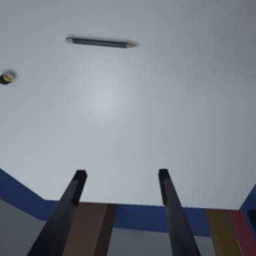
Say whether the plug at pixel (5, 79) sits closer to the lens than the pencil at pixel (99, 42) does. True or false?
False.
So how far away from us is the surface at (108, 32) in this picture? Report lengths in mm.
228 mm.
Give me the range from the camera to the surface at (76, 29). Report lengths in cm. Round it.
23 cm.
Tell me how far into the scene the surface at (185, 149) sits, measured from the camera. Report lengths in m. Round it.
0.37 m.
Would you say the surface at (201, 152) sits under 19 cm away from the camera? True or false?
False.
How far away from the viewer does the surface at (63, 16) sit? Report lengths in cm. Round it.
23 cm.
